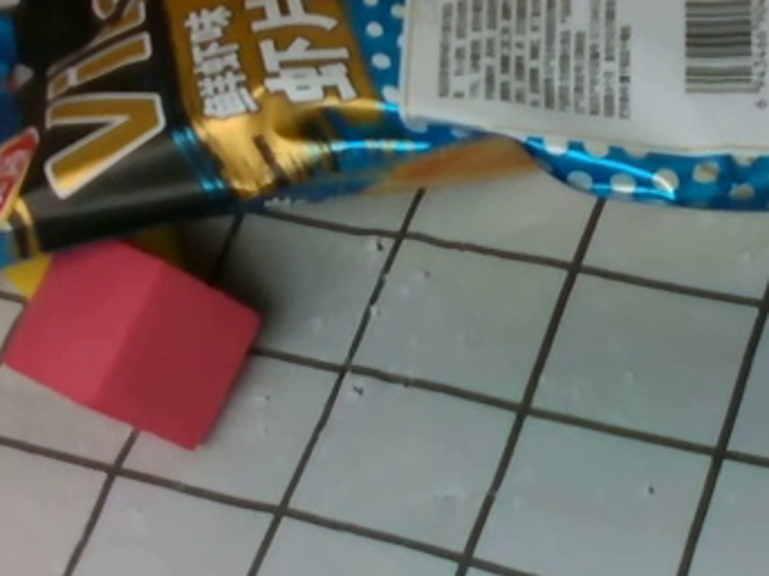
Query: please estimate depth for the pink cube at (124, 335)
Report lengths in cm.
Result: about 29.4 centimetres
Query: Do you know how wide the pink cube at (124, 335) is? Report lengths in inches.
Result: about 1.9 inches
